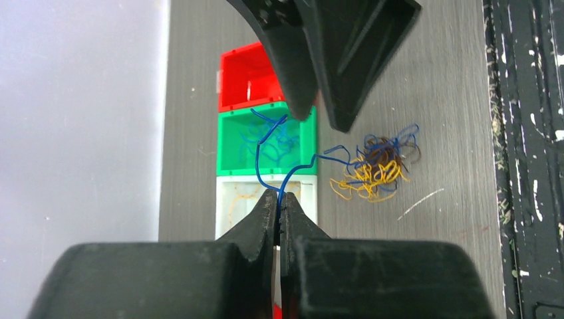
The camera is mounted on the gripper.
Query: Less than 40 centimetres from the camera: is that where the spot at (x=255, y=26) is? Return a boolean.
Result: True
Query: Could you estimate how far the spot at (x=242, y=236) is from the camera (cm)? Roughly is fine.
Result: The camera is 9 centimetres from the spot at (x=242, y=236).
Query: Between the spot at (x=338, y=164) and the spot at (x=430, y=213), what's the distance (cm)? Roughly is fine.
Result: That's roughly 16 centimetres.
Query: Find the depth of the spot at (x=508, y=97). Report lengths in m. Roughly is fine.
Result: I'd estimate 0.38 metres.
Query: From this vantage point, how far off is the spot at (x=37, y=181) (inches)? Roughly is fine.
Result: Looks like 22 inches.
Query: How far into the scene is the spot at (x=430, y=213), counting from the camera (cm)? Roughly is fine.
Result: The spot at (x=430, y=213) sits about 42 centimetres away.
